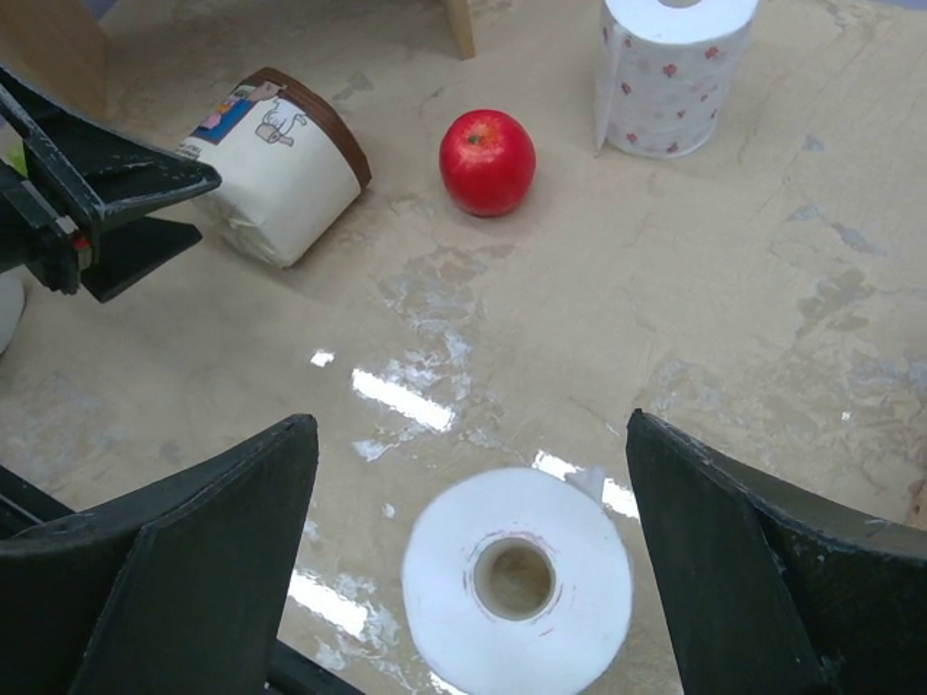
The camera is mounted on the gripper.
<question>How far does the TCP still need to travel forward to reach the level of the red apple at pixel 487,159? (in m) A rough figure will do.</question>
<answer>0.30 meters.</answer>
<question>Horizontal alignment with the bare white roll at pixel 510,532 requires moving which way, left or right?</question>
<answer>Right.</answer>
<question>In order to align with the red apple at pixel 487,159, should the arm translate left or right?</question>
<answer>Right.</answer>
<question>Approach-axis distance from fingertips to the bare white roll at pixel 510,532, please. (in m) A rough figure will do.</question>
<answer>0.03 meters.</answer>
